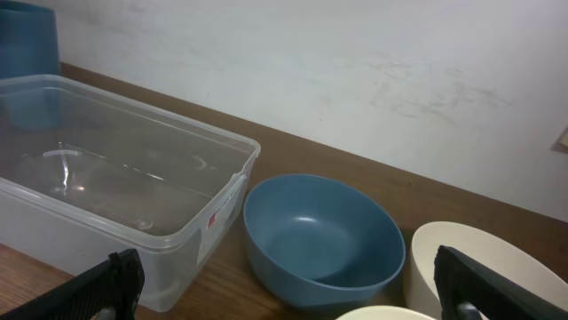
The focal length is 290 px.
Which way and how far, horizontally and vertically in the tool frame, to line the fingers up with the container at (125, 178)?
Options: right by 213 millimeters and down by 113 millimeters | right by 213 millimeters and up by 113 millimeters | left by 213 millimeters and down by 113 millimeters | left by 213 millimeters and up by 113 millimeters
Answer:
left by 213 millimeters and down by 113 millimeters
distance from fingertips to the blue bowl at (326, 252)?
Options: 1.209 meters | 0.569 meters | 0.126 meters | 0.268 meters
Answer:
0.268 meters
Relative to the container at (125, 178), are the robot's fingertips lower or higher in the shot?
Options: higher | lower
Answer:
lower
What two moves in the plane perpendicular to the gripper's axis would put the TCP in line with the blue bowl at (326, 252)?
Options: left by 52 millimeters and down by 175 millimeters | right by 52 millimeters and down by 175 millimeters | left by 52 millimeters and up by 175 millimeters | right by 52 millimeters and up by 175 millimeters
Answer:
right by 52 millimeters and down by 175 millimeters
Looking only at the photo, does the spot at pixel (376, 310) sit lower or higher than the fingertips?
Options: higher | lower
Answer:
lower
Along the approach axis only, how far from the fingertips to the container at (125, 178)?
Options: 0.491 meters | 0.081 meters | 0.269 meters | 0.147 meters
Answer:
0.269 meters
